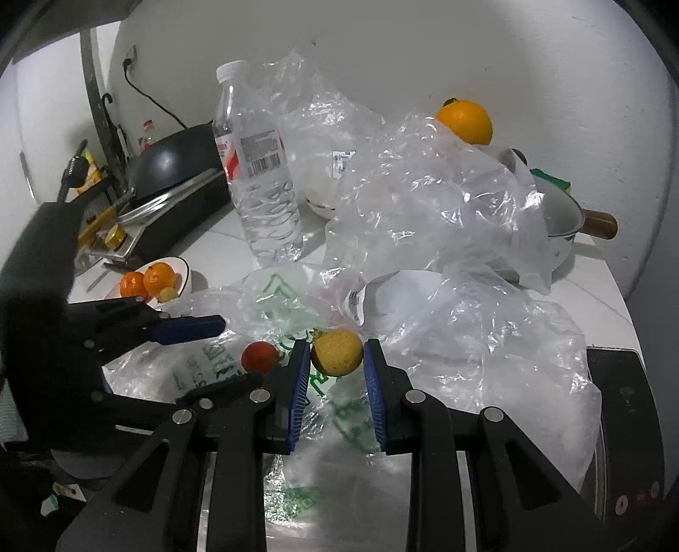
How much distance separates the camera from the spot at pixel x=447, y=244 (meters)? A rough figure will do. 0.13 m
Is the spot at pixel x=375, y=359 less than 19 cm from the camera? Yes
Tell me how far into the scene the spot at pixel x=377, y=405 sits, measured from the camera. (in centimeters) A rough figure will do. 8 cm
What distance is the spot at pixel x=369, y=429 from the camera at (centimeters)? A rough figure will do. 14 cm
